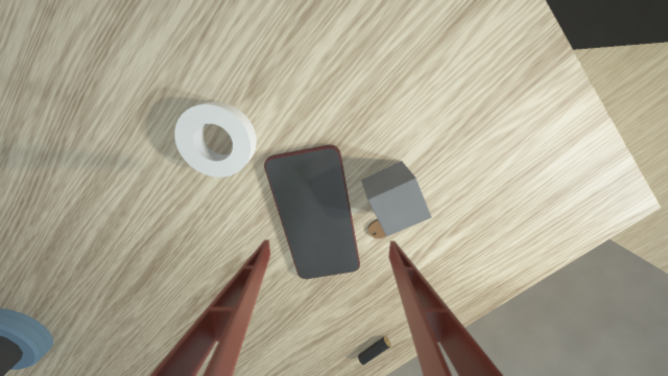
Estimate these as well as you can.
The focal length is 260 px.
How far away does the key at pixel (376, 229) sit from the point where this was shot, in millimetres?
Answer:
Around 273mm.
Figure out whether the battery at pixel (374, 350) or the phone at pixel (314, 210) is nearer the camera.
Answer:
Looks like the phone.
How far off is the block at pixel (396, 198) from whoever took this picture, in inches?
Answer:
8.4in, roughly.
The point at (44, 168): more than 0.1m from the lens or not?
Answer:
Yes
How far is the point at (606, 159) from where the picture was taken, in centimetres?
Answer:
25.0cm.
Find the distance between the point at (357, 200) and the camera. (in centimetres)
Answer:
Somewhere near 26.1cm.
